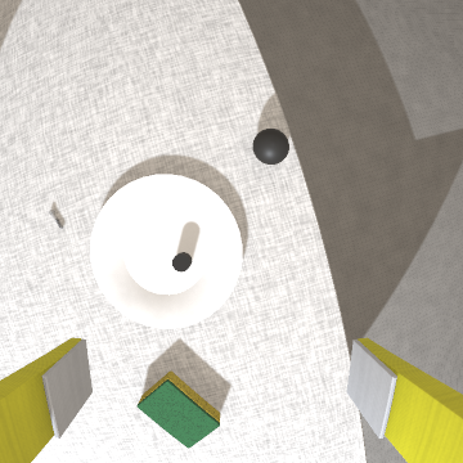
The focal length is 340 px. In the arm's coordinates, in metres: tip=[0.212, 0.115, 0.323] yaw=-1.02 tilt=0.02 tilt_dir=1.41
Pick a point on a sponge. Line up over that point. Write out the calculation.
Sponge: at (179, 410)
Where the gripper would land: (223, 263)
Gap right in the image ≈ -0.055 m
Gap up in the image ≈ -0.188 m
Image right, in the arm's axes = (cos(yaw), sin(yaw)) = (cos(-1.02), sin(-1.02)) = (0.523, -0.852)
Image up, in the arm's axes = (-sin(yaw), cos(yaw)) = (0.852, 0.523)
Move = gap right × image right + gap up × image up = -0.055 × (0.523, -0.852) + (-0.188) × (0.852, 0.523) = (-0.189, -0.051) m
Goal = tip + move = (0.212, 0.115) + (-0.189, -0.051) = (0.023, 0.064) m
Distance to move = √((-0.189)² + (-0.051)²) = 0.196 m
Lined up to begin with (within 0.02 m)? 0.196 ≥ 0.02, so no
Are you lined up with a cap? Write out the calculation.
Cap: at (181, 261)
Where the gripper would land: (223, 263)
Gap right in the image ≈ -0.047 m
Gap up in the image ≈ 0.003 m
Image right, in the arm's axes = (cos(yaw), sin(yaw)) = (cos(-1.02), sin(-1.02)) = (0.523, -0.852)
Image up, in the arm's axes = (-sin(yaw), cos(yaw)) = (0.852, 0.523)
Move = gap right × image right + gap up × image up = -0.047 × (0.523, -0.852) + 0.003 × (0.852, 0.523) = (-0.022, 0.042) m
Goal = tip + move = (0.212, 0.115) + (-0.022, 0.042) = (0.190, 0.157) m
Distance to move = √((-0.022)² + 0.042²) = 0.047 m
Lined up (within 0.02 m)? 0.047 ≥ 0.02, so no
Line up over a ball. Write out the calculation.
Ball: at (270, 145)
Where the gripper would land: (223, 263)
Gap right in the image ≈ 0.052 m
Gap up in the image ≈ 0.132 m
Image right, in the arm's axes = (cos(yaw), sin(yaw)) = (cos(-1.02), sin(-1.02)) = (0.523, -0.852)
Image up, in the arm's axes = (-sin(yaw), cos(yaw)) = (0.852, 0.523)
Move = gap right × image right + gap up × image up = 0.052 × (0.523, -0.852) + 0.132 × (0.852, 0.523) = (0.140, 0.025) m
Goal = tip + move = (0.212, 0.115) + (0.140, 0.025) = (0.352, 0.140) m
Distance to move = √(0.140² + 0.025²) = 0.142 m
Lined up to begin with (within 0.02 m)? 0.142 ≥ 0.02, so no
